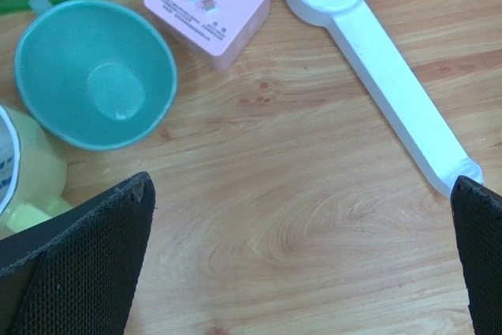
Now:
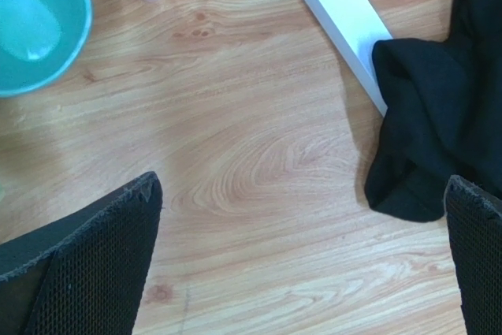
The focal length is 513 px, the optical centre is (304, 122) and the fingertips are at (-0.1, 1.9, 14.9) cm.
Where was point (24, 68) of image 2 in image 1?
[112, 127]
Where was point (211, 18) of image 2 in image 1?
[273, 86]
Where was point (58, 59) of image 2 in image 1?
[145, 119]
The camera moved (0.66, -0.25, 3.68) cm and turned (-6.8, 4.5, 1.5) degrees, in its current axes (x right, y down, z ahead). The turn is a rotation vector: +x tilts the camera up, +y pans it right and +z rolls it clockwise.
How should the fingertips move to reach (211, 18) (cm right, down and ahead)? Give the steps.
Same point in image 1: (273, 86)
Lens distortion: small
Corrected for the turn = (273, 86) rotated by (6.8, -4.5, -1.5) degrees = (230, 25)
Shift in x = 230 − 211 = 19 px
Pixels from centre = 230 − 304 = -74 px
Depth = (focal length × move right − pixels from centre × move ahead) ÷ shift = (513 × 0.66 − (-74) × 3.68) ÷ 19 = (338.58 − (-272.32)) ÷ 19 = 610.9 ÷ 19 = 32.2 cm
Right of the camera = (x − centre x) × depth ÷ focal length = (211 − 304) × 32.2 ÷ 513 = -5.8 cm
Down from the camera = (y − centre y) × depth ÷ focal length = (18 − 122) × 32.2 ÷ 513 = -6.5 cm
From the fingertips = (right, down, depth) − fingertips = (-5.8, -6.5, 32.2) − (-0.1, 1.9, 14.9) = (-5.7, -8.4, 17.3) cm
If I closed now, would that point be between the fingertips? no
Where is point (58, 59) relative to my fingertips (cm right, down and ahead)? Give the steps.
Same point in image 1: (145, 119)
Lens distortion: small
Corrected for the turn = (145, 119) rotated by (6.8, -4.5, -1.5) degrees = (97, 62)
Shift in x = 97 − 58 = 39 px
Pixels from centre = 97 − 304 = -207 px
Depth = (focal length × move right − pixels from centre × move ahead) ÷ shift = (513 × 0.66 − (-207) × 3.68) ÷ 39 = (338.58 − (-761.76)) ÷ 39 = 1100.34 ÷ 39 = 28.2 cm
Right of the camera = (x − centre x) × depth ÷ focal length = (58 − 304) × 28.2 ÷ 513 = -13.5 cm
Down from the camera = (y − centre y) × depth ÷ focal length = (59 − 122) × 28.2 ÷ 513 = -3.5 cm
From the fingertips = (right, down, depth) − fingertips = (-13.5, -3.5, 28.2) − (-0.1, 1.9, 14.9) = (-13.4, -5.4, 13.3) cm
If I closed now, would that point be between the fingertips? no
